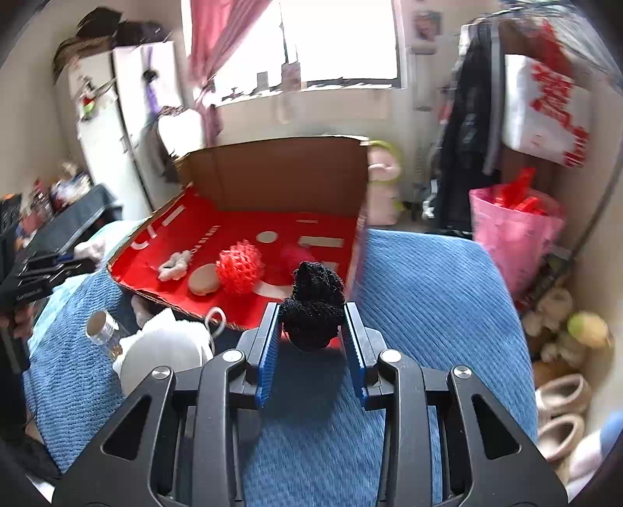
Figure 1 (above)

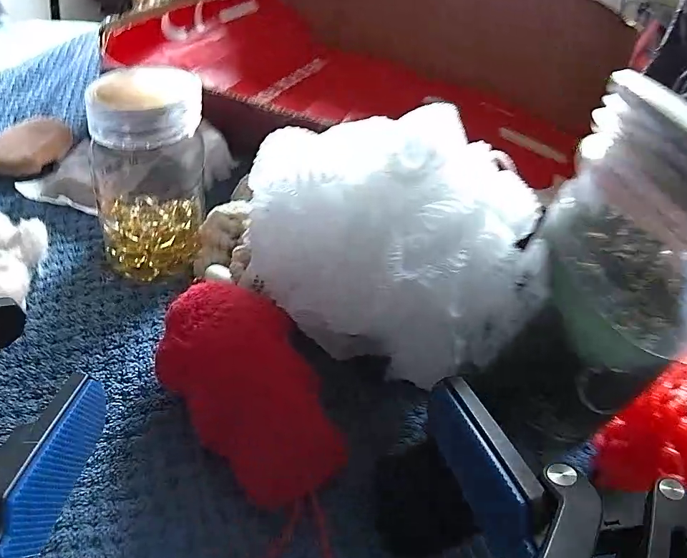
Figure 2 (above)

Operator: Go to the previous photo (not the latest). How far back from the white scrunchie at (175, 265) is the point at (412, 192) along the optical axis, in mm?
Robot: By about 1335mm.
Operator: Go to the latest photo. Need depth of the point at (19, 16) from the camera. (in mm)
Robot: Estimated at 1086mm.
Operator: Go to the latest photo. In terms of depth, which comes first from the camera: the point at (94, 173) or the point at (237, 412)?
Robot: It's the point at (237, 412).
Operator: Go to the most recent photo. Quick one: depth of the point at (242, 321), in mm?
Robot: The camera is 129mm from the point at (242, 321).
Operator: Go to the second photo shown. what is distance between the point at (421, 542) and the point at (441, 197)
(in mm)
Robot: It's about 100mm.
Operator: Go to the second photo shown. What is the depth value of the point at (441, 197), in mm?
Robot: That's 116mm.
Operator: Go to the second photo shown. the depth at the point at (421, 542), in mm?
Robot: Looks like 116mm.
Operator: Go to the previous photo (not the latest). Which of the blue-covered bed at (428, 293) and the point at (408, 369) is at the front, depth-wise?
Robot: The point at (408, 369) is closer.
